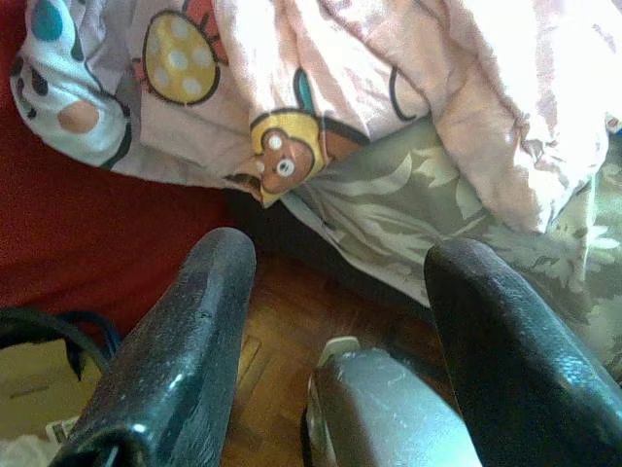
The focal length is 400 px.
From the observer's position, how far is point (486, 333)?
7.1cm

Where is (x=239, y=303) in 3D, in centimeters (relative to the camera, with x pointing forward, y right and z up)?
(8.2, -1.6, -1.5)

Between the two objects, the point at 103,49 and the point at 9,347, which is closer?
the point at 103,49

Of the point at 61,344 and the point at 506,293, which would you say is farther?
the point at 61,344

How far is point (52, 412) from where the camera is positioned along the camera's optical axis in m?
0.47

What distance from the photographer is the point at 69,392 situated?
1.550 feet

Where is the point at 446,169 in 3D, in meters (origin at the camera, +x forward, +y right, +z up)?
(0.309, 0.106, 0.051)

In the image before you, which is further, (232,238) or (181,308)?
(232,238)

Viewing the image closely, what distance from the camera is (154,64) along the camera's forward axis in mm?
303

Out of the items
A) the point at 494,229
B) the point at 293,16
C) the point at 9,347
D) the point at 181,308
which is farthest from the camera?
the point at 9,347

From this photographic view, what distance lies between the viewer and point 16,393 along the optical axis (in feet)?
1.50

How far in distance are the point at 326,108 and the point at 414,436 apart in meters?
0.21

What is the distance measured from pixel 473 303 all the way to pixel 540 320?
0.048 feet

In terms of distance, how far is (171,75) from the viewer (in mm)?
301

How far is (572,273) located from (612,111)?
13.2cm

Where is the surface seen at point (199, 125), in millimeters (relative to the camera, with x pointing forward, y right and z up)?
(314, -92, 88)

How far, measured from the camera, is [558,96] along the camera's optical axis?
27.6 cm

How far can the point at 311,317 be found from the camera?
2.191 ft

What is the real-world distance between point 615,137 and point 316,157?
234mm

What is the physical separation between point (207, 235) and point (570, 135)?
28.9 cm

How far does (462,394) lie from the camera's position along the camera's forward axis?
8.2 centimetres

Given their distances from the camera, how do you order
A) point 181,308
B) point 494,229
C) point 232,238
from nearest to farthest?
point 181,308 → point 232,238 → point 494,229
